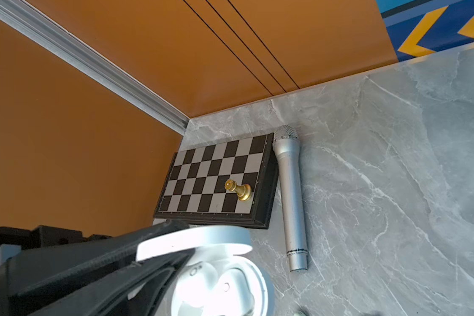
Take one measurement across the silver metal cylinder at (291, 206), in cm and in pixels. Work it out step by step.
True size ~ 22.3 cm
Edges: (284, 126), (298, 270)
Apparent size = sqrt((298 - 284)**2 + (270 - 126)**2) = 145 px
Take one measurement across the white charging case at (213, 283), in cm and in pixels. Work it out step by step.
True size ~ 5.0 cm
Edges: (171, 303), (256, 265)
Apparent size = sqrt((256 - 171)**2 + (303 - 265)**2) = 93 px
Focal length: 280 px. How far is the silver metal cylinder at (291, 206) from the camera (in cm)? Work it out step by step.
Distance from the camera = focal length * true size / apparent size = 280 * 22.3 / 145 = 43.1 cm
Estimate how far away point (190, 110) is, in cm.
80.9
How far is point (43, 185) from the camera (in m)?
0.605
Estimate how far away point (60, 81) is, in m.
0.635
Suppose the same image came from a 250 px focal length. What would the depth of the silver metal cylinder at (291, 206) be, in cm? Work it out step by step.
Distance from the camera = focal length * true size / apparent size = 250 * 22.3 / 145 = 38.4 cm
